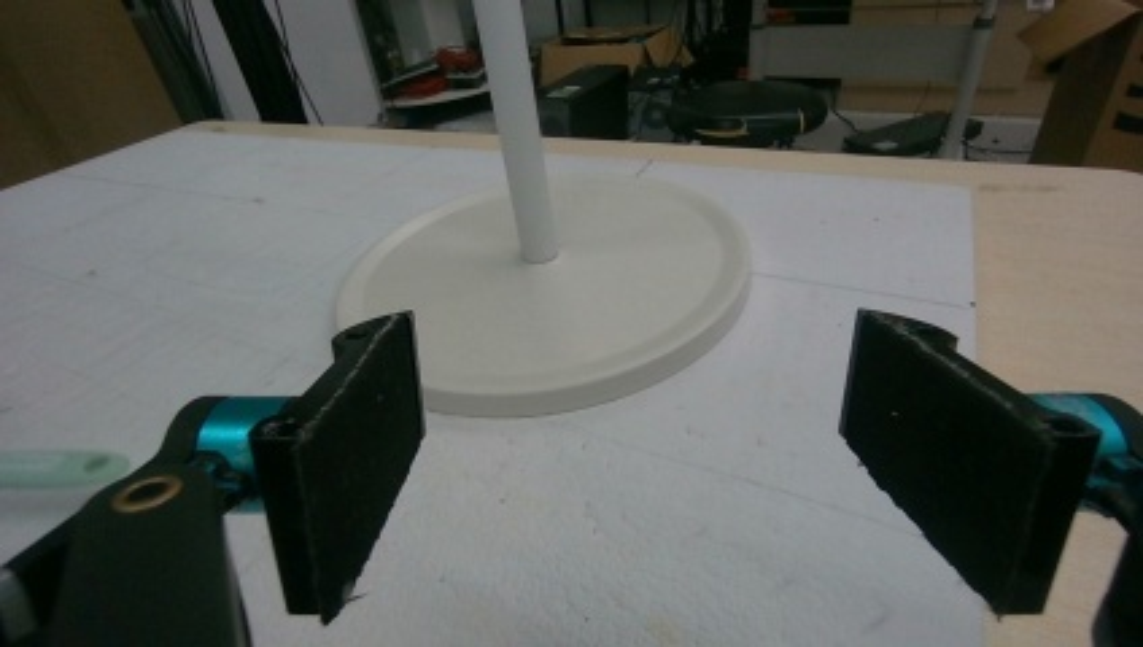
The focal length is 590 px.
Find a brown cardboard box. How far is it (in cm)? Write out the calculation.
Pixel: (648, 44)
Opposite edges: (542, 60), (681, 40)
Span in pixels = sqrt((681 - 542)**2 + (60 - 40)**2) = 140 px
True span ~ 56.6 cm
Distance from the camera = focal length * true span / span in pixels = 590 * 56.6 / 140 = 238.5 cm
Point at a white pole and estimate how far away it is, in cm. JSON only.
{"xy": [518, 125], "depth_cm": 25.1}
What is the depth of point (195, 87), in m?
1.80
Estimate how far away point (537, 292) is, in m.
0.27
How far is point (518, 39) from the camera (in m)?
0.24
